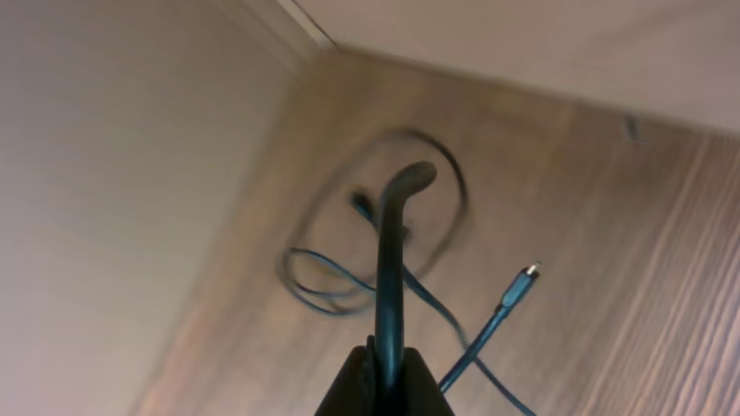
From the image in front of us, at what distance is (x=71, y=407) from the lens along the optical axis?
0.567 metres

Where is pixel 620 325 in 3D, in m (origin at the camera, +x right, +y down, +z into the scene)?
(0.219, 0.103, 0.367)

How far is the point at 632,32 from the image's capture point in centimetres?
29.4

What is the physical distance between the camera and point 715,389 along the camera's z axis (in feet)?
1.066

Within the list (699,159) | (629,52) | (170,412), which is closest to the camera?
(629,52)

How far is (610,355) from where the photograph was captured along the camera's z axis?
1.198 ft

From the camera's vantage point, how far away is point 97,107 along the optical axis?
18.15 inches

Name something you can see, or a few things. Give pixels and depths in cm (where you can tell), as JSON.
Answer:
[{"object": "blurred coil", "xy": [462, 187], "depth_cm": 47.0}, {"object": "plug", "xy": [526, 276]}]

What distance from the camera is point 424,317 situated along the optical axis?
1.494 ft

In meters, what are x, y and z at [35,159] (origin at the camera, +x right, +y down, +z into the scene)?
(-0.328, -0.047, 0.437)

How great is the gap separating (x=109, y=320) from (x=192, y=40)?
36.3 cm

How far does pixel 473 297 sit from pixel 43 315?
18.72 inches

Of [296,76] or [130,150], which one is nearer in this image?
[130,150]

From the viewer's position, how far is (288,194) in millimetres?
590

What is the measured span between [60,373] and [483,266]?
52.2 cm

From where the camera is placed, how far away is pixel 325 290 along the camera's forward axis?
524mm

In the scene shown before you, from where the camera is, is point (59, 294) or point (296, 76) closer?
point (59, 294)

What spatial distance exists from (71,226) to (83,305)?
0.107 meters
